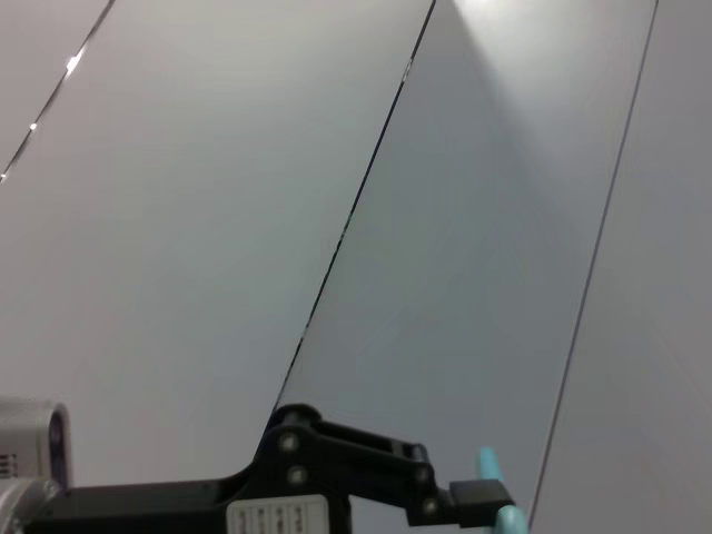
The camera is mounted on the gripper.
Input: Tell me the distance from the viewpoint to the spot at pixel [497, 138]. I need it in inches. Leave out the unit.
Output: 31.4
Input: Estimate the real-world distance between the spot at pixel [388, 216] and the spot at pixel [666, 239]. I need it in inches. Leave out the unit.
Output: 14.0
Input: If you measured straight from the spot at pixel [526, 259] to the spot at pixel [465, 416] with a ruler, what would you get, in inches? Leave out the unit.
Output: 6.7
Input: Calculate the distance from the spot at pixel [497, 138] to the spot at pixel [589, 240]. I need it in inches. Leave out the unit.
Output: 7.9
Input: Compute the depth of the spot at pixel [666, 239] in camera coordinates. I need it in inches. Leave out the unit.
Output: 23.7
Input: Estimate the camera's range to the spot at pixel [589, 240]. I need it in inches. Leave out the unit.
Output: 25.7
